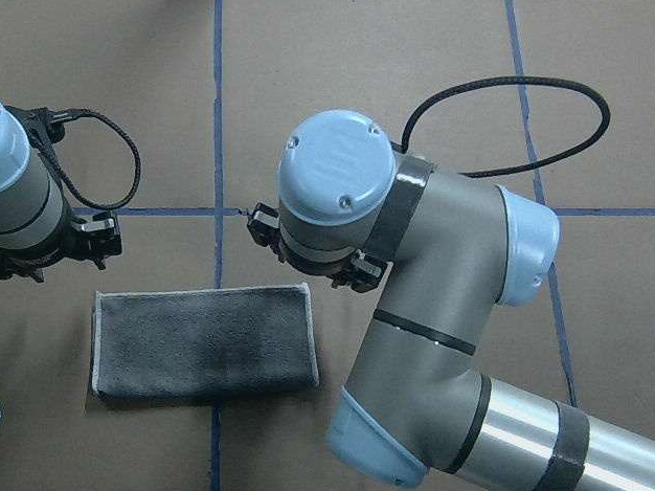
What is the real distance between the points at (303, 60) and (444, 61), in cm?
18.8
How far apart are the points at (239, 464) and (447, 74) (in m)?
0.583
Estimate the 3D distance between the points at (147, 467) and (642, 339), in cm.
58.5
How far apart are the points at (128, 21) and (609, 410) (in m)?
0.775
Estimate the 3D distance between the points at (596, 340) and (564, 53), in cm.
40.4
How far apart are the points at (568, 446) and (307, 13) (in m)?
0.729
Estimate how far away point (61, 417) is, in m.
0.807
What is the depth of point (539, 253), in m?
0.483
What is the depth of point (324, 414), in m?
0.809
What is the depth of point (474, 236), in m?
0.487
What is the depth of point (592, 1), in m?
1.019
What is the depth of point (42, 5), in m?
1.010
